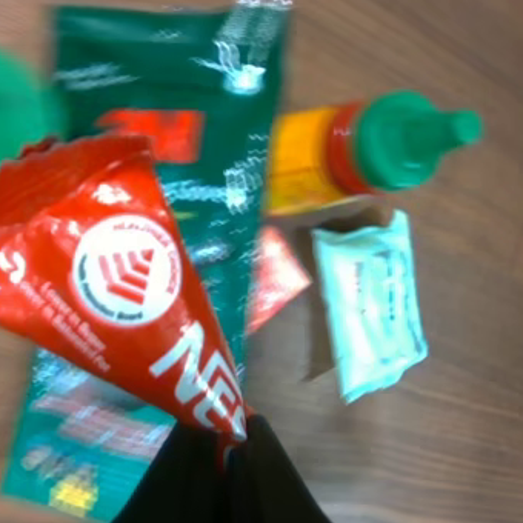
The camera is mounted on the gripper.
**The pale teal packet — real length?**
My estimate is 11.6 cm.

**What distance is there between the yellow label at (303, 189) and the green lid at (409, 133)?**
It's about 6.7 cm.

